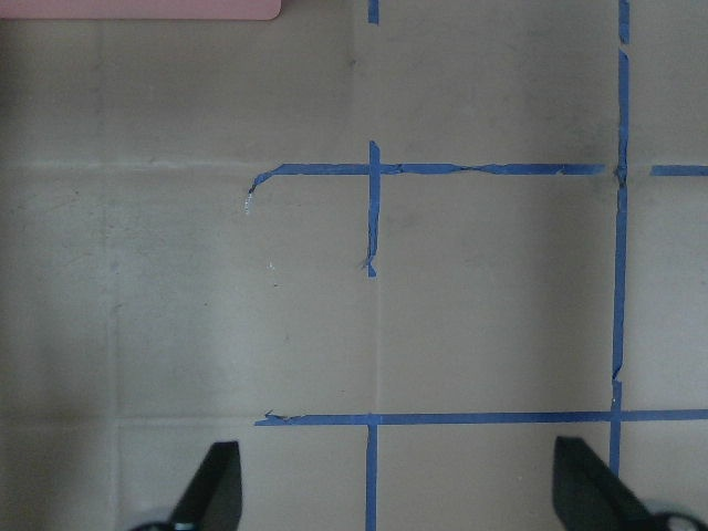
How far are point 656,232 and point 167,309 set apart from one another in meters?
0.48

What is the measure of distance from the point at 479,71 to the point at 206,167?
0.895ft

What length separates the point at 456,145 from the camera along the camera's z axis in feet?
1.60

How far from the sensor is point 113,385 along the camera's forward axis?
49.0 cm

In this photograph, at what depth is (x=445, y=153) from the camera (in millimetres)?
489

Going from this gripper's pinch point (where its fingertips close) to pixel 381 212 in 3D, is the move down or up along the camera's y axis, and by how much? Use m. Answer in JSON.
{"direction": "up", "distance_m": 0.108}

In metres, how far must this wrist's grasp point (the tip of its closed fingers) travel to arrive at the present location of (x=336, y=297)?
0.34

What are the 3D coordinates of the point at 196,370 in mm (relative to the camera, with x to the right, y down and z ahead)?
(-153, 100, 492)

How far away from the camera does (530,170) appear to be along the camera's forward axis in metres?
0.49

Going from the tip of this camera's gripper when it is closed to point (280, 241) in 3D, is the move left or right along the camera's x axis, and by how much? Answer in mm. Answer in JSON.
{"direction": "left", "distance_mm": 84}

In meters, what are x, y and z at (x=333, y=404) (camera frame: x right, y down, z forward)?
(-0.022, 0.134, 0.497)

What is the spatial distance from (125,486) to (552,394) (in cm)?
42.3

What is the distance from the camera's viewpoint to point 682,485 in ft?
1.68

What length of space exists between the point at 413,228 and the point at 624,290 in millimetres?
215

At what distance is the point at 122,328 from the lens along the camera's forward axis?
48.8 centimetres

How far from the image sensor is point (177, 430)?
19.44 inches

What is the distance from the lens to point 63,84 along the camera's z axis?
1.559ft

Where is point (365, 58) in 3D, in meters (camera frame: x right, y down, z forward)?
(0.009, -0.194, 0.482)

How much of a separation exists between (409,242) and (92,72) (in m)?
0.34

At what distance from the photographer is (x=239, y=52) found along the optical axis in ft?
1.57

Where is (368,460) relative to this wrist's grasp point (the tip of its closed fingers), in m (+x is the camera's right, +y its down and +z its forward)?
(0.000, 0.132, 0.340)

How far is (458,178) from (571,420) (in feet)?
0.86
